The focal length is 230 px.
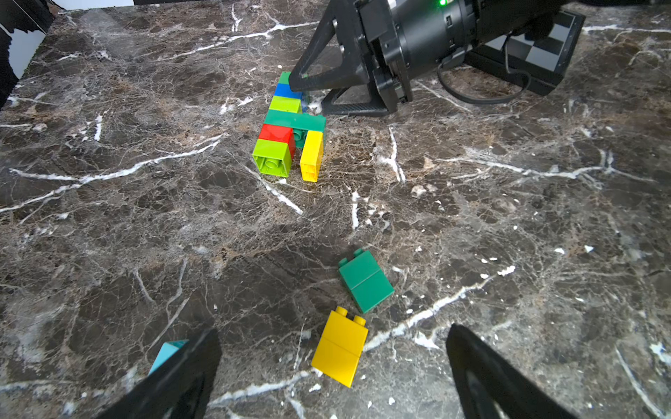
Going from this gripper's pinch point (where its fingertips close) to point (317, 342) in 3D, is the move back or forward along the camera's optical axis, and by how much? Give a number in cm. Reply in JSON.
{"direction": "forward", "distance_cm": 9.6}

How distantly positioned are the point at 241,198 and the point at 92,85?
277 millimetres

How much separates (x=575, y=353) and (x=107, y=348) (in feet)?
1.235

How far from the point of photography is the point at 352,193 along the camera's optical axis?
0.247 m

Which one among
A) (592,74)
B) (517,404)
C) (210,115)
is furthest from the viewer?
(592,74)

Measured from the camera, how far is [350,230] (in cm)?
23.1

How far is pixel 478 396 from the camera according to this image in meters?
0.080

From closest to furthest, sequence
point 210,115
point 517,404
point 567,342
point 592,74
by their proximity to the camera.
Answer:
point 517,404 → point 567,342 → point 210,115 → point 592,74

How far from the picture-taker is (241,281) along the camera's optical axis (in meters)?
0.211

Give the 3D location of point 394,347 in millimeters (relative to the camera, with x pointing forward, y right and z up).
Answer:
(190, 53, -110)

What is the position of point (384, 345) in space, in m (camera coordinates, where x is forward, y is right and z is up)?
(0.190, 0.044, -0.108)

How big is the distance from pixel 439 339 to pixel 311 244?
0.131 meters

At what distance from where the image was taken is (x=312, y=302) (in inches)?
8.03

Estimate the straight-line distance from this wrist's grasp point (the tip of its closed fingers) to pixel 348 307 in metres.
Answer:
0.113

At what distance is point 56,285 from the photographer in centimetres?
21.0

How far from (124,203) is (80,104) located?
0.556 feet

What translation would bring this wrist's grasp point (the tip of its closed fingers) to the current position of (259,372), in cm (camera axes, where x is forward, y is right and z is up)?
(8.8, -5.4, -7.3)

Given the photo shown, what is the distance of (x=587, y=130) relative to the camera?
28.0 cm

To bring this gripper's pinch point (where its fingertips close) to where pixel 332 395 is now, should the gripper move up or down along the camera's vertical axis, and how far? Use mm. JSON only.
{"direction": "down", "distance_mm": 85}

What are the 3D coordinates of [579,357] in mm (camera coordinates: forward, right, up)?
(187, 199, -115)

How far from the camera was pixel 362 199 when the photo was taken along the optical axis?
0.245 meters

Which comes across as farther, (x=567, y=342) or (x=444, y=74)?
(x=444, y=74)

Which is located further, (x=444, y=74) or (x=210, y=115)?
(x=444, y=74)

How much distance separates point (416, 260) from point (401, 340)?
6.5 centimetres

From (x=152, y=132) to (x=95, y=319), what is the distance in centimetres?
19.1

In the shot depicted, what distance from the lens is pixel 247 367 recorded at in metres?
0.185
